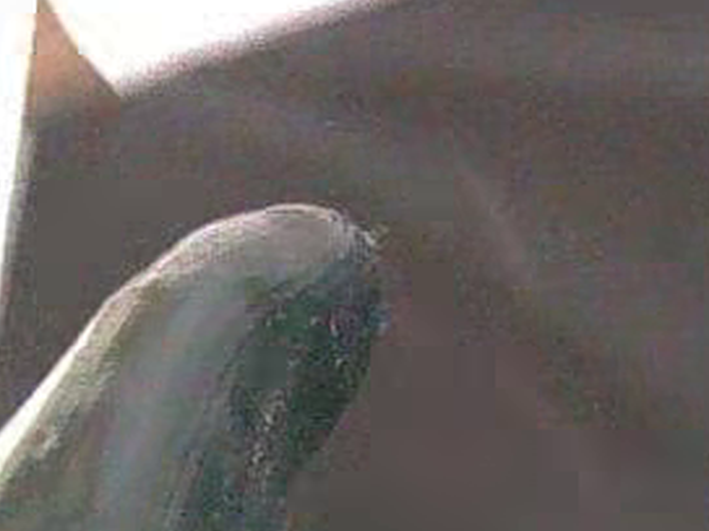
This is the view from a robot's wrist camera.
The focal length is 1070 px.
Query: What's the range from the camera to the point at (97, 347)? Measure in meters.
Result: Maybe 0.07 meters.
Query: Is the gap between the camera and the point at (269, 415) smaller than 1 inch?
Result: Nope.
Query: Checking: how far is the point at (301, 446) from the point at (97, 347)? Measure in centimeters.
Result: roughly 2 centimeters
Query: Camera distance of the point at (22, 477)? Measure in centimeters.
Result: 7 centimeters.
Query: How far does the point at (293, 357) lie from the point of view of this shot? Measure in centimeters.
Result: Approximately 8 centimeters.
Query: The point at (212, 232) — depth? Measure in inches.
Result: The depth is 4 inches.
